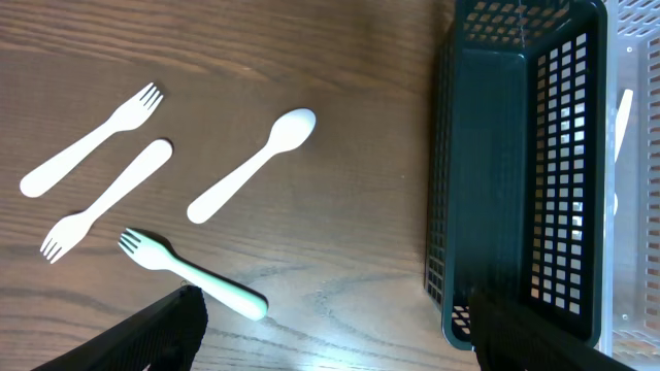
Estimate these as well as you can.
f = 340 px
**Question:** Trimming one side off the image so that the part of the black basket at (517,199) is cut out, which side goes, the left or right?
**Answer:** Right.

**Question:** If the robot kept only the right half of the image, would the part of the black basket at (517,199) still be visible?
**Answer:** Yes.

